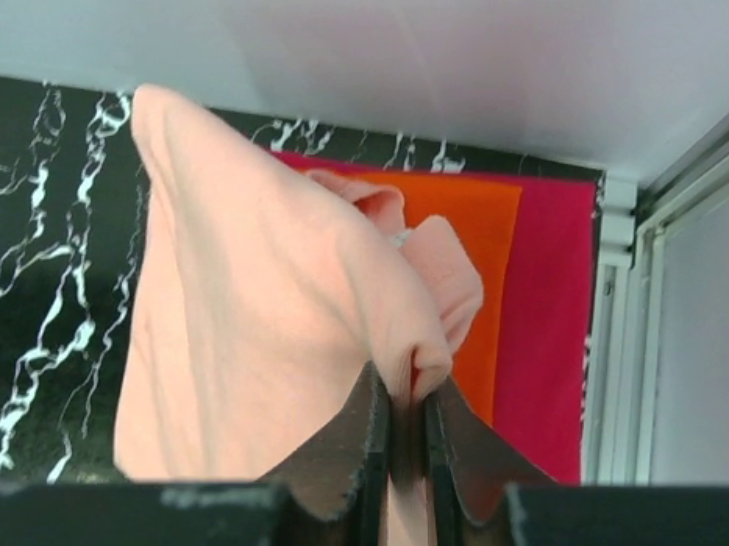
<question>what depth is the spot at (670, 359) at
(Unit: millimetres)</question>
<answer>411 millimetres</answer>
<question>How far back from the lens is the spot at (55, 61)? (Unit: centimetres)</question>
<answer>45.6 centimetres</answer>
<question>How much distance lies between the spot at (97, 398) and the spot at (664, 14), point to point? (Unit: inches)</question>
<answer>16.3 inches</answer>
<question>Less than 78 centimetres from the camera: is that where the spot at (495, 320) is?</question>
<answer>yes</answer>
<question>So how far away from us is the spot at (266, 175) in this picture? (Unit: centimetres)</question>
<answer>18.0 centimetres</answer>
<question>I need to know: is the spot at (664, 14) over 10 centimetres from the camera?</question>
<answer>yes</answer>
